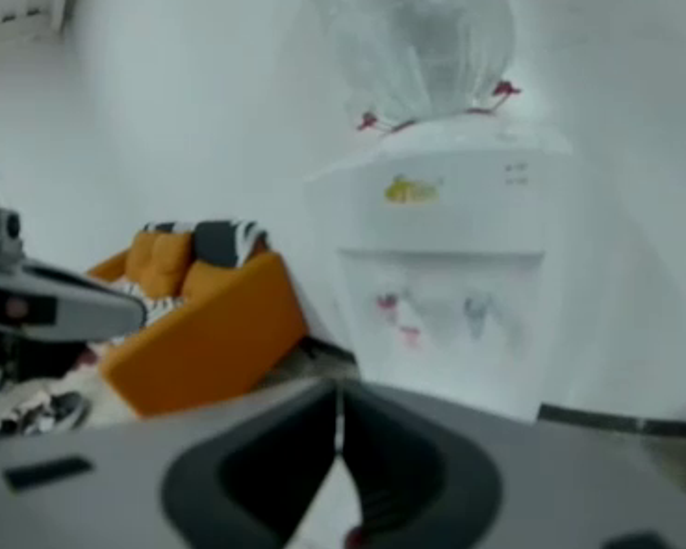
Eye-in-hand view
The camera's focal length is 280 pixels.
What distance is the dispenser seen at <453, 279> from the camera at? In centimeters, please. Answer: 33.7 cm
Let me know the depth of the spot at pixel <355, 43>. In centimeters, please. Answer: 26.1 cm
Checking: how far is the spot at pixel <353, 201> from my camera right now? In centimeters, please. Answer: 30.9 cm
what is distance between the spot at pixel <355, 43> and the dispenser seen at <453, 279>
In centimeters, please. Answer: 31.0 cm
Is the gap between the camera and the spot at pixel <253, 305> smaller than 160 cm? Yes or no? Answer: Yes
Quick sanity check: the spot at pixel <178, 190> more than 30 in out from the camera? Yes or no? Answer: Yes
